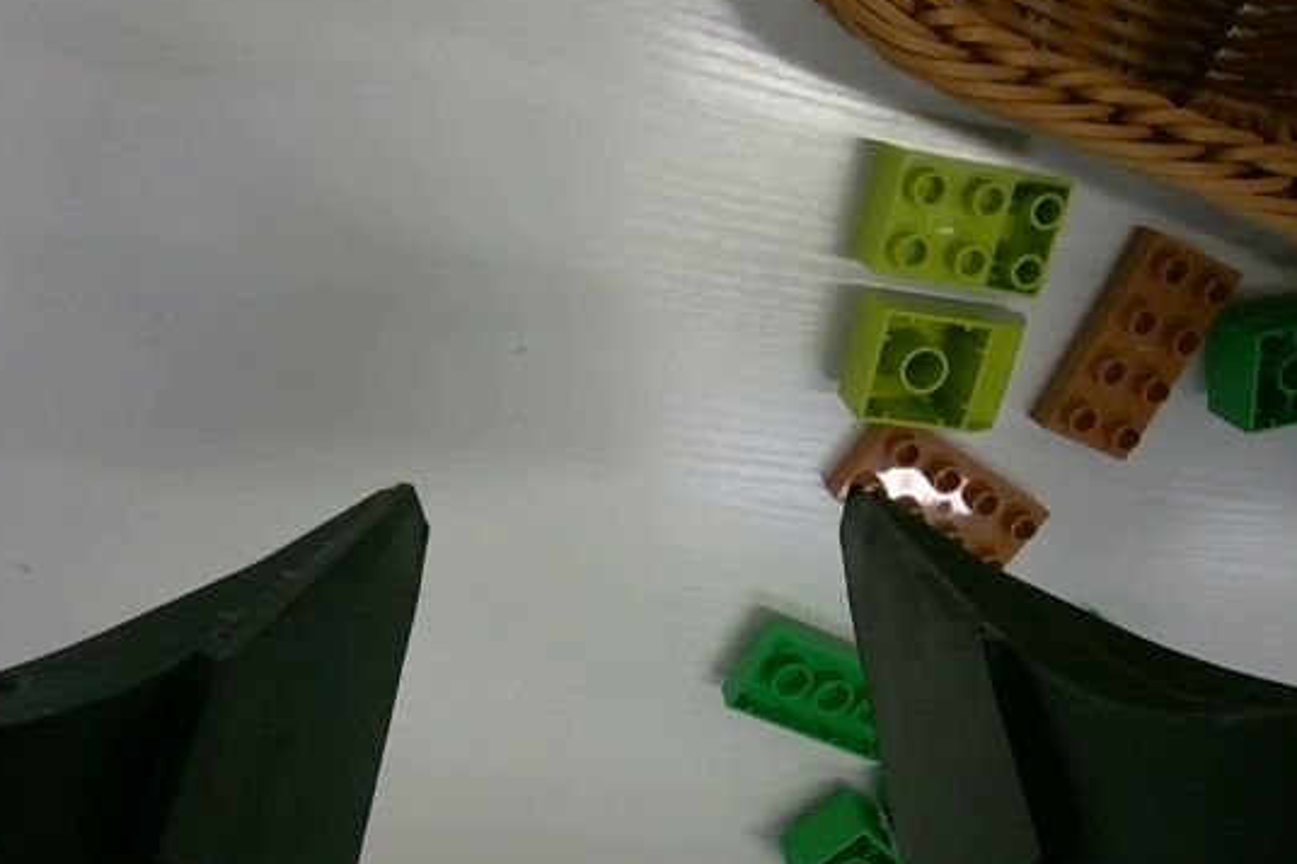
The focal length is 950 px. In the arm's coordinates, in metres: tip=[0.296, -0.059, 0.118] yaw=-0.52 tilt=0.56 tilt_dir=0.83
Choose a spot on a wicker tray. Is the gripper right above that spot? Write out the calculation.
Wicker tray: at (1230, 37)
Going straight down, the gripper lands at: (587, 328)
Offset right in the image: about 0.162 m
Offset up in the image: about 0.073 m
Image right, in the arm's axes = (cos(yaw), sin(yaw)) = (cos(-0.52), sin(-0.52)) = (0.868, -0.497)
Image up, in the arm's axes = (-sin(yaw), cos(yaw)) = (0.497, 0.868)
Move = offset right * image right + offset up * image up = 0.162 * (0.868, -0.497) + 0.073 * (0.497, 0.868) = (0.177, -0.017) m
Goal = tip + move = (0.296, -0.059) + (0.177, -0.017) = (0.473, -0.076) m
Distance to move = sqrt(0.177^2 + (-0.017)^2) = 0.178 m
Lined up (within 0.02 m)? 0.178 >= 0.02, so no
